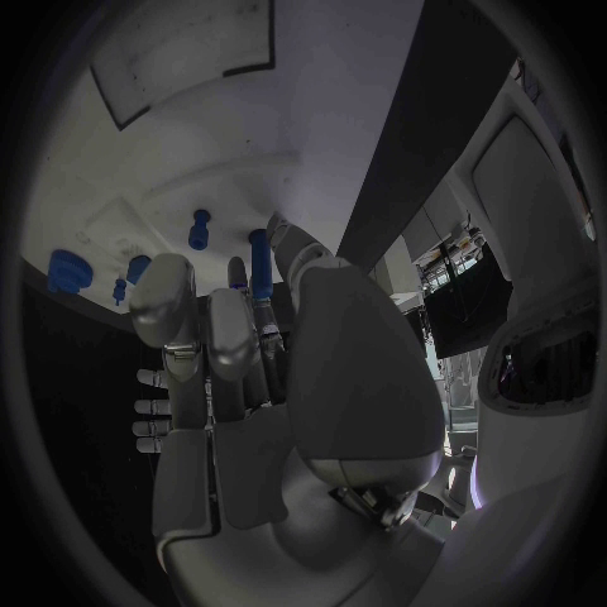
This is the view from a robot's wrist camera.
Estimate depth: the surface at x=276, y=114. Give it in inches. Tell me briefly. The distance from the camera to the surface at x=276, y=114 is 2.6 inches.
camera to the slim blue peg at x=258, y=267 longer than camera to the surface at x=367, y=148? Yes
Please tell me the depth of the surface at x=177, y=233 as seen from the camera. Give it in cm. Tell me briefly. The camera sees the surface at x=177, y=233 at a depth of 11.2 centimeters.
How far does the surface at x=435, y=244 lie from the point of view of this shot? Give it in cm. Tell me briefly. Seen from the camera, the surface at x=435, y=244 lies at a depth of 74.8 centimeters.
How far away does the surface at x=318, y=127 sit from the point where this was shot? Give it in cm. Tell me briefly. The depth of the surface at x=318, y=127 is 7.5 centimeters.
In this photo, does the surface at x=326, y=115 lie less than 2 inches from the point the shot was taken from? No
